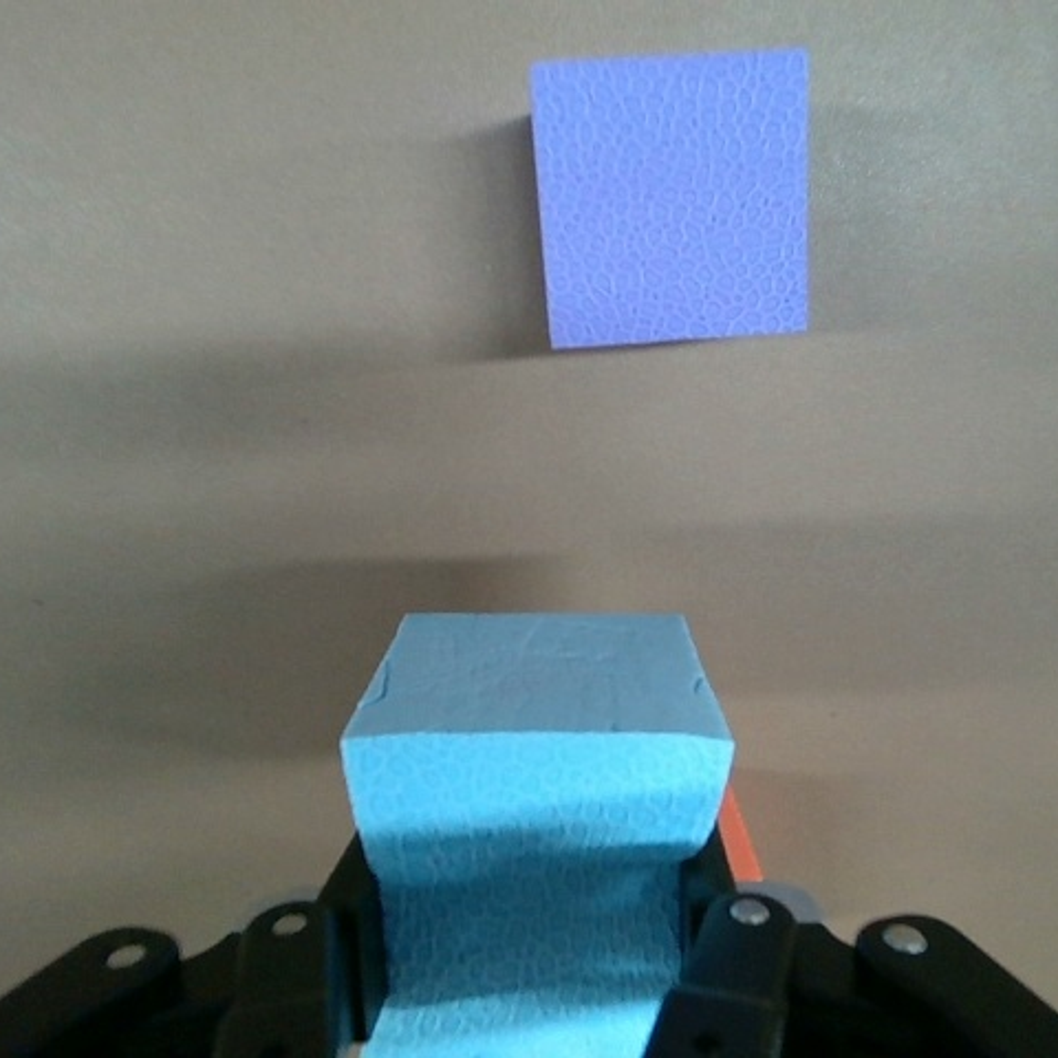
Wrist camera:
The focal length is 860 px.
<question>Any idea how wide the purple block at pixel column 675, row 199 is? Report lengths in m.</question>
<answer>About 0.059 m, judging by the image.</answer>
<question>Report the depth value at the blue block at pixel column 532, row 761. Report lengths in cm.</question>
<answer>Depth: 12.2 cm.</answer>
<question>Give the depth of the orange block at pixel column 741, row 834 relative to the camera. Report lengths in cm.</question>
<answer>Somewhere near 28.2 cm.</answer>
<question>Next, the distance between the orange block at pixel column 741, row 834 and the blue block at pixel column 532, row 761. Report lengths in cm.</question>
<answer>approx 18.2 cm</answer>
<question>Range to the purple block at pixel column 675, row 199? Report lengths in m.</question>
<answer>0.183 m, roughly.</answer>
